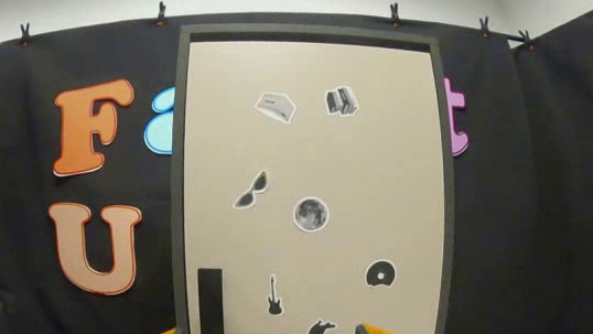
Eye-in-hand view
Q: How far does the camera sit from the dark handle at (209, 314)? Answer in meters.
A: 0.404 meters.
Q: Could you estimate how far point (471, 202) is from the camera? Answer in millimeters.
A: 1112 millimeters.
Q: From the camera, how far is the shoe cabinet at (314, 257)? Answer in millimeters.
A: 434 millimeters.
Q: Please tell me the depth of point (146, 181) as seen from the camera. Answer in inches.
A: 35.5 inches.
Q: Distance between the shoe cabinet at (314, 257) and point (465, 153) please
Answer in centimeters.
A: 91.8 centimeters.
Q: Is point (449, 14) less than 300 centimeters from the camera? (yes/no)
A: Yes.
